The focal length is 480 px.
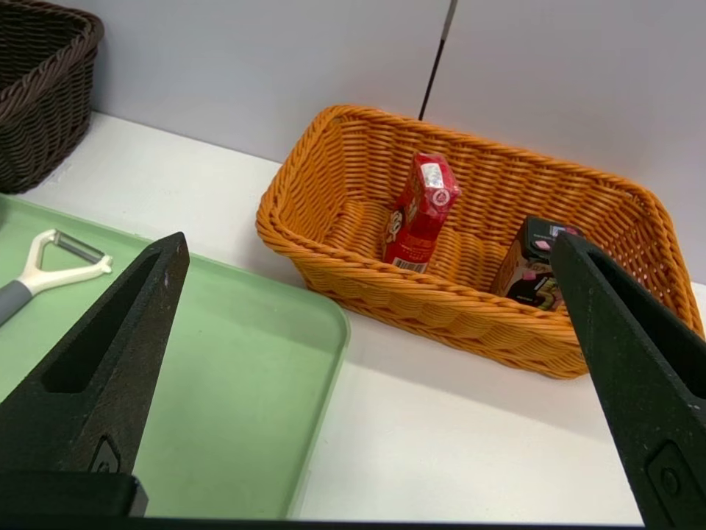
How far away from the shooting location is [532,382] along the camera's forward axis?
0.37 meters

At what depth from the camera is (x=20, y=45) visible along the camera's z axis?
0.46m

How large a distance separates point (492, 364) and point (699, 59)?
262mm

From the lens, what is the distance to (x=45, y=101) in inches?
14.97

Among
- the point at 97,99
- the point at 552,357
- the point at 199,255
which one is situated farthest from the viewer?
the point at 97,99

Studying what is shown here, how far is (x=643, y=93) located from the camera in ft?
1.23

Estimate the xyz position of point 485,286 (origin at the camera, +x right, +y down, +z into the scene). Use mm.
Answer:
(111, 19, 413)

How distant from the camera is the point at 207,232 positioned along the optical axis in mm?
418

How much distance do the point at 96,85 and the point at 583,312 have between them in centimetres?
53.5

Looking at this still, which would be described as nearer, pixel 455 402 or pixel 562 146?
pixel 455 402

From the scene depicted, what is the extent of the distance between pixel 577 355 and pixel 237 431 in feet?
0.75

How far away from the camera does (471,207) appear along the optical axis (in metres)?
0.44

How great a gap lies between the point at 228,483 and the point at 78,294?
18.4 cm

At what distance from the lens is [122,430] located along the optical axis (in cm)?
8.2

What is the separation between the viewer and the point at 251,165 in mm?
491

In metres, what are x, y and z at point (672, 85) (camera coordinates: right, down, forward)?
(0.236, -0.132, 0.367)

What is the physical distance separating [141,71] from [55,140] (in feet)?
0.36

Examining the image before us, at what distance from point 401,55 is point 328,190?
124 millimetres

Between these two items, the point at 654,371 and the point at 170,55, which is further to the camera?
the point at 170,55

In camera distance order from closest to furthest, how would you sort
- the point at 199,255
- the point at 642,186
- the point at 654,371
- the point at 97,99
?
the point at 654,371 < the point at 199,255 < the point at 642,186 < the point at 97,99

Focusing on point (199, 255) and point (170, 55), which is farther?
point (170, 55)

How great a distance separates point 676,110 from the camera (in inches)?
14.87

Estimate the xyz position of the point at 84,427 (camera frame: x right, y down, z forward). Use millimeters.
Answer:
(-40, 24, 68)
